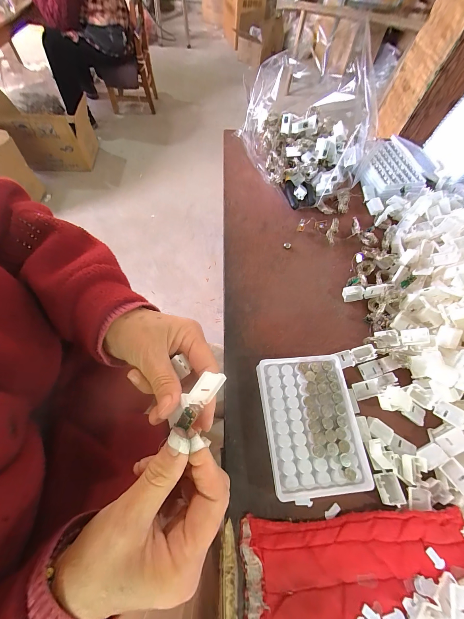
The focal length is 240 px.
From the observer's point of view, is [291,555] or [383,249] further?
[383,249]

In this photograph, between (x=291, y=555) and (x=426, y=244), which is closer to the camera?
(x=291, y=555)

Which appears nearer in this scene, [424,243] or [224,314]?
[224,314]

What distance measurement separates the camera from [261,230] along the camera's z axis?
40.7 cm

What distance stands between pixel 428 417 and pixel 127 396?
37.4 centimetres

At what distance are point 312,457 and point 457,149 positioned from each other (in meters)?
0.675

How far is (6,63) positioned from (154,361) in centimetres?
233.2

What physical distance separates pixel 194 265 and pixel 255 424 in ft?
3.527

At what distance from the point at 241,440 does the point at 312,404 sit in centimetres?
8.7

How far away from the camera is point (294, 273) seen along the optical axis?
1.223ft

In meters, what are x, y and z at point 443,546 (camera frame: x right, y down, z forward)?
(0.195, 0.218, 0.218)

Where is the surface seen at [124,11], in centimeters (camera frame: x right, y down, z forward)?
(-59.2, -164.0, 131.1)

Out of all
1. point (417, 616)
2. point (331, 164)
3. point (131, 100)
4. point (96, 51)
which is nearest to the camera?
point (417, 616)

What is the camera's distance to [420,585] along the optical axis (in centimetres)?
21.0

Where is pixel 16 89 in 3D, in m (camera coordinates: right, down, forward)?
(-1.300, -1.327, 1.435)

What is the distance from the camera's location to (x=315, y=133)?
414 mm

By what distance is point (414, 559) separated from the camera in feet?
0.710

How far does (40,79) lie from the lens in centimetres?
145.7

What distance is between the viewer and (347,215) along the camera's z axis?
1.381ft

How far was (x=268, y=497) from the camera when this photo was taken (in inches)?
9.22

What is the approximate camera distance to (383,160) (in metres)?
0.451

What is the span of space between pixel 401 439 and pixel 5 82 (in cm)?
243.0

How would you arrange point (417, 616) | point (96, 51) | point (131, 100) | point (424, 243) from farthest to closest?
point (131, 100) > point (96, 51) > point (424, 243) > point (417, 616)
